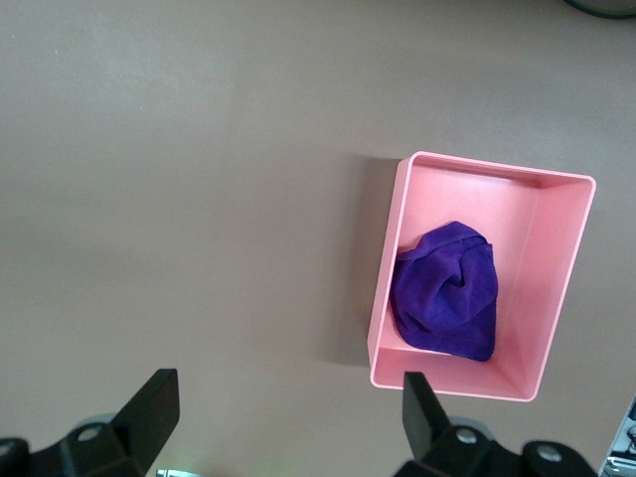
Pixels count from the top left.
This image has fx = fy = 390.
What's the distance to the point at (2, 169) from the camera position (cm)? about 55 centimetres
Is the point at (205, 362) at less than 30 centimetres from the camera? no
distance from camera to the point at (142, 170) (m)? about 0.56 metres
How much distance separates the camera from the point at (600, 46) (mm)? about 540 millimetres
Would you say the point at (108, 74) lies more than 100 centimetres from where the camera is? no
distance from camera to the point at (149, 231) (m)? about 0.58 metres
